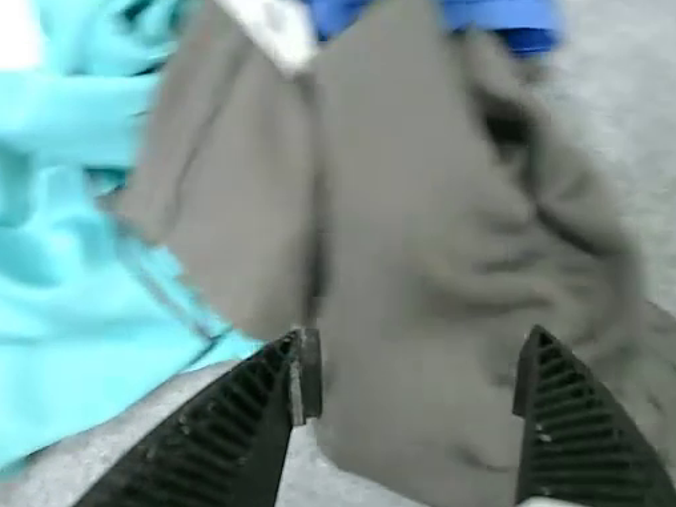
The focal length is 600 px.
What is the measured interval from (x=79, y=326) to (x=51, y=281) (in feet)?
0.068

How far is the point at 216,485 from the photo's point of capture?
0.088 metres

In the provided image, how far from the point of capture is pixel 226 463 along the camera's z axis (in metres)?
0.091

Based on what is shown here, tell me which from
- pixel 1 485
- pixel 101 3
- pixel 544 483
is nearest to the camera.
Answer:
pixel 544 483

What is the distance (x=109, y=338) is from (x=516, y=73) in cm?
19.2

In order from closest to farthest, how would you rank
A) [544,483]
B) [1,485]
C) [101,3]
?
[544,483]
[101,3]
[1,485]

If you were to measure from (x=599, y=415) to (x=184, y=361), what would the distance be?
182 mm

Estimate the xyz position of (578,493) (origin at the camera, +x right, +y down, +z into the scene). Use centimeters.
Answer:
(3.3, 3.3, 8.4)

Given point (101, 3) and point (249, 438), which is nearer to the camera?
point (249, 438)

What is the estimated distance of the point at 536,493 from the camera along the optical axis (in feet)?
0.274

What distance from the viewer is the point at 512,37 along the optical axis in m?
0.234

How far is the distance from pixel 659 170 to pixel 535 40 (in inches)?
2.90

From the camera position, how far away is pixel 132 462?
90 millimetres

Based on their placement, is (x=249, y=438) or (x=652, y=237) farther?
(x=652, y=237)

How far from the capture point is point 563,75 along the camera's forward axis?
237 mm

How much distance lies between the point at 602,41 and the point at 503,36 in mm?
39

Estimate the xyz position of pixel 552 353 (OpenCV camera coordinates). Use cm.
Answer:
(4.2, 1.9, 11.8)

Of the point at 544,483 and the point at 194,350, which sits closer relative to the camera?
the point at 544,483

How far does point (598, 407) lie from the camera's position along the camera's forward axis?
0.100 metres

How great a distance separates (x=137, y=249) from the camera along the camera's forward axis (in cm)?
23.8

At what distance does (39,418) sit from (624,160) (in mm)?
259

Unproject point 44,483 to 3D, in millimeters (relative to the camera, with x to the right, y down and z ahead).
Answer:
(-127, 100, 266)

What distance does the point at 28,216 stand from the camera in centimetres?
23.8
